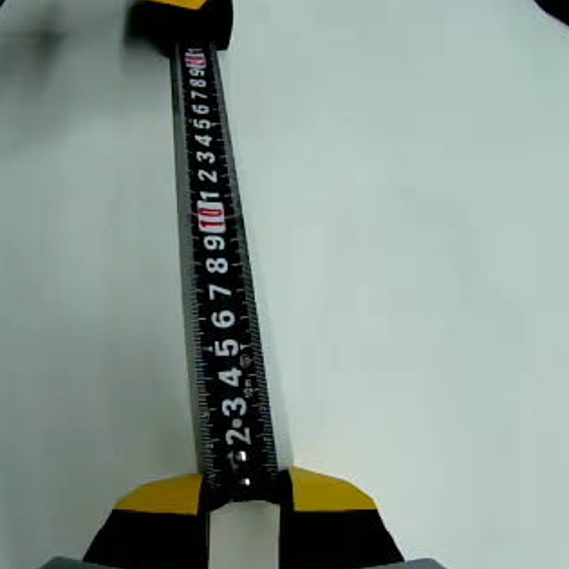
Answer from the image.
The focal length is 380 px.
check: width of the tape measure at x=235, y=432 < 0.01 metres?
no
